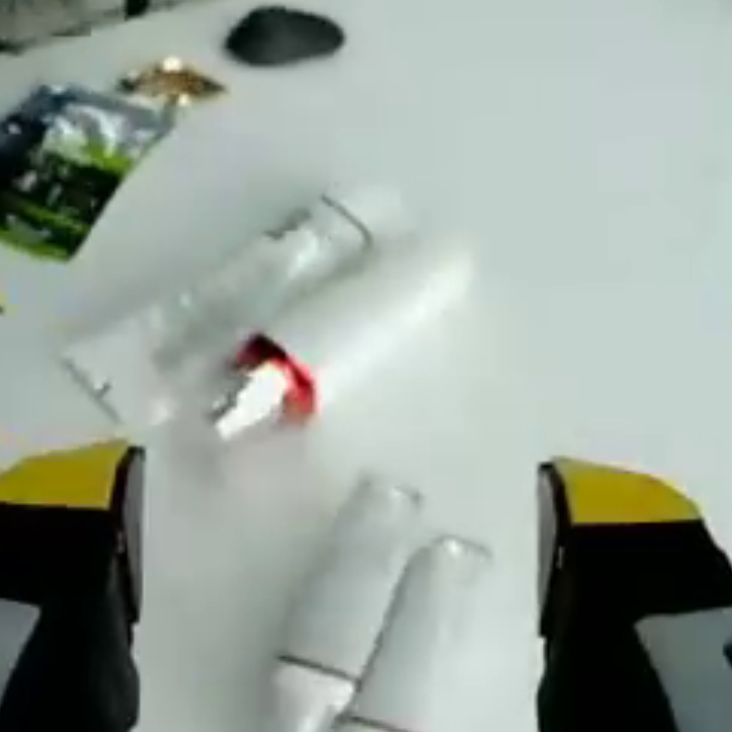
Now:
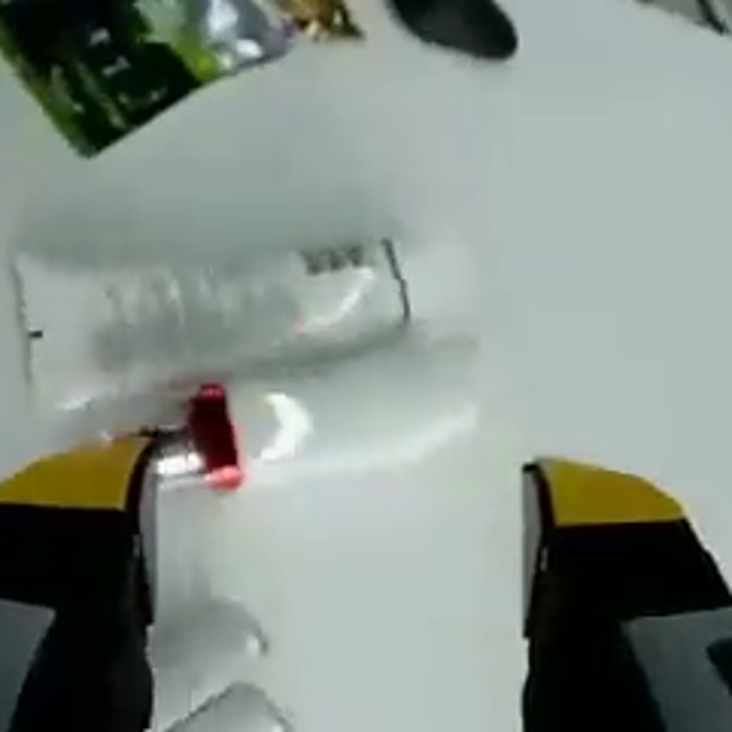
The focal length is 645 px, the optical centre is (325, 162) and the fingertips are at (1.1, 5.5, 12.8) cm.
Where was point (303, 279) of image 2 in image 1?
[273, 246]
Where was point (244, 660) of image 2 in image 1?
[400, 514]
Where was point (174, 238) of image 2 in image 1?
[167, 271]
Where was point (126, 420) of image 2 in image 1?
[204, 402]
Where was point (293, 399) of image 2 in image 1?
[314, 321]
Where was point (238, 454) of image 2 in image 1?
[304, 371]
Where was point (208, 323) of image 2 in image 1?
[223, 307]
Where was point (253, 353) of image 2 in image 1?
[267, 309]
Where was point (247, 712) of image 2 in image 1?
[437, 556]
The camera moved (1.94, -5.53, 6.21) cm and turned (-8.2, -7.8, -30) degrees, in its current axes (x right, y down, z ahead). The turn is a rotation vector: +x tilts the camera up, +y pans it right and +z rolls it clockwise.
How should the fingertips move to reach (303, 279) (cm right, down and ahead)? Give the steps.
Same point in image 1: (273, 246)
Lens distortion: small
With the camera's turn undone = (273, 246) rotated by (8.2, 7.8, 30) degrees = (346, 143)
Shift in y = 143 - 279 = -136 px
Pixels from centre = 143 - 162 = -19 px
Depth = (focal length * move down - pixels from centre * move ahead) / shift = (645 * (-5.53) - (-19) * 6.21) / (-136) = (-3566.85 - (-117.99)) / (-136) = -3448.86 / (-136) = 25.4 cm
Right of the camera = (x - centre x) * depth / focal length = (303 - 325) * 25.4 / 645 = -0.9 cm
Down from the camera = (y - centre y) * depth / focal length = (279 - 162) * 25.4 / 645 = 4.6 cm
Offset = (right, down, depth) - fingertips = (-0.9, 4.6, 25.4) - (1.1, 5.5, 12.8) = (-2.0, -0.9, 12.6) cm
Would closing now pinch that exact spot? no
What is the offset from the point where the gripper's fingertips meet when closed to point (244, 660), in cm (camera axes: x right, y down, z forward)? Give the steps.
Same point in image 1: (400, 514)
Lens distortion: too large to triangulate
Estimated depth: about 16.4 cm
Right of the camera: about -2.7 cm
Down from the camera: about 16.4 cm
Offset = (right, down, depth) - fingertips = (-2.7, 16.4, 16.4) - (1.1, 5.5, 12.8) = (-3.8, 10.9, 3.6) cm
Would closing now pinch that exact spot? no
